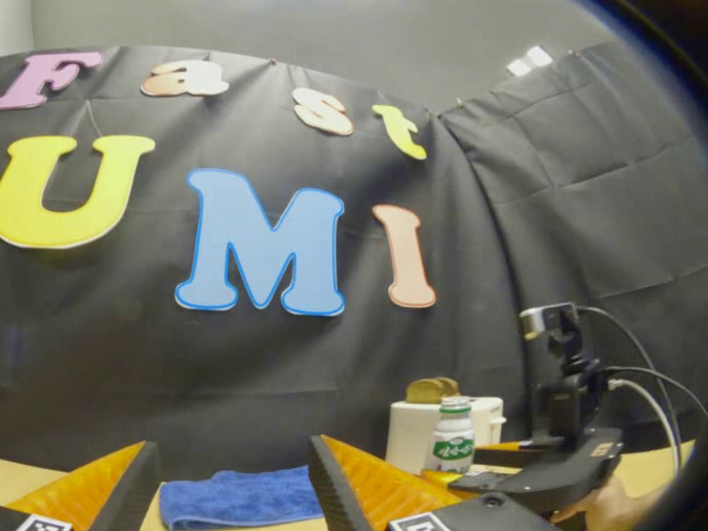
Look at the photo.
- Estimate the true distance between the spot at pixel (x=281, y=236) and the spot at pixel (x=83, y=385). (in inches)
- 19.9in
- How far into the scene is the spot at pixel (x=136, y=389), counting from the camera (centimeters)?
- 44.4cm
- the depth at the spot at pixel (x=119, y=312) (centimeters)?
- 46.5cm
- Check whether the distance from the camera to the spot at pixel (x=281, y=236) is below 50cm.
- no
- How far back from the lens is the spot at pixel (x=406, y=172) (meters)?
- 1.050m
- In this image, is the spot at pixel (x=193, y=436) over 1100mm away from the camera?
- no
